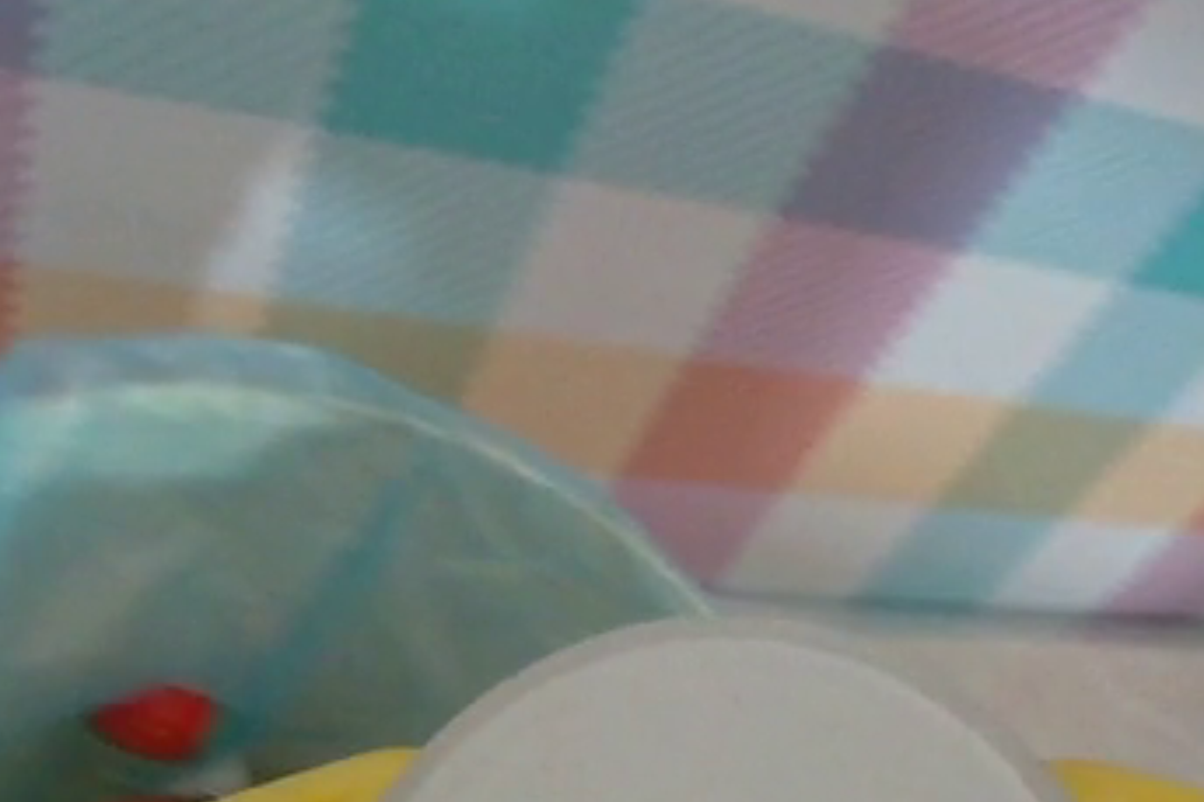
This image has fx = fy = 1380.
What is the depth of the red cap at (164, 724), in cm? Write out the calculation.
True size ≈ 3.1 cm
Endpoints: (92, 724), (211, 724)
Apparent size = 211 - 92 = 119 px
Depth = focal length × true size / apparent size = 1380 × 3.1 / 119 = 35.9 cm
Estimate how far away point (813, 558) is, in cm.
74.0
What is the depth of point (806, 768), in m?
0.067
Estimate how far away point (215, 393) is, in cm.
32.5
